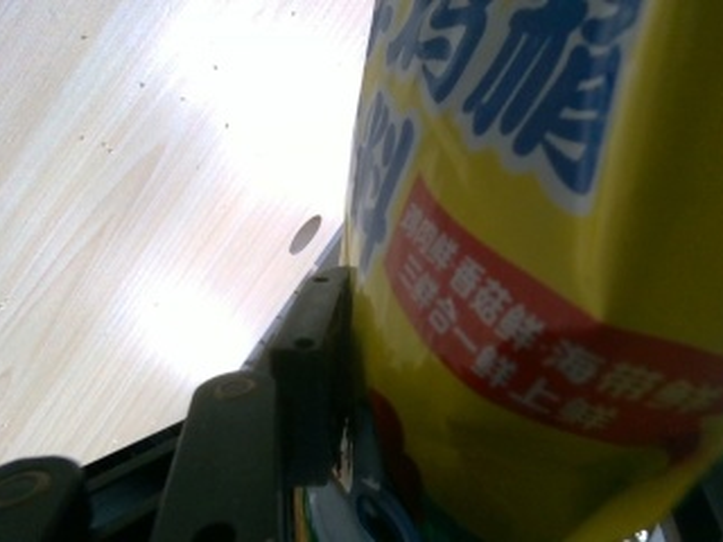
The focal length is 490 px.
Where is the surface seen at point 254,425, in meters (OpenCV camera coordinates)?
(-0.014, 0.020, 0.064)

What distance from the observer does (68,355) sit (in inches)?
12.12

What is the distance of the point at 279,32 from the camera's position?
281mm

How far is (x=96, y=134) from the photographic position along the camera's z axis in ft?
0.720

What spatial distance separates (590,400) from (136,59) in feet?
0.737

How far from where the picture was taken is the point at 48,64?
0.183 m

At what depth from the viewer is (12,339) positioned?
0.259 metres

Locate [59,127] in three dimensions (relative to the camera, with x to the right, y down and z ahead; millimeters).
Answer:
(-118, -57, 204)

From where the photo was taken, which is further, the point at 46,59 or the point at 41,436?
the point at 41,436

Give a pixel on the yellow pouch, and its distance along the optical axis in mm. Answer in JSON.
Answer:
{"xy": [604, 226], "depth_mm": 45}

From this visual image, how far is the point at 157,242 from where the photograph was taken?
0.312 metres

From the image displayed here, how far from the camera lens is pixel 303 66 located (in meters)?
0.318

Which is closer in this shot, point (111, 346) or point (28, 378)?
point (28, 378)

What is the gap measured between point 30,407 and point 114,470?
0.975 feet

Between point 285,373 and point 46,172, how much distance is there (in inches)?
7.35

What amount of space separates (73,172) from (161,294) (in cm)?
14.6

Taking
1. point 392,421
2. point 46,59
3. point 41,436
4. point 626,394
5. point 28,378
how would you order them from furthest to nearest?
point 41,436 → point 28,378 → point 46,59 → point 392,421 → point 626,394

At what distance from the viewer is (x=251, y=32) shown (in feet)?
0.865
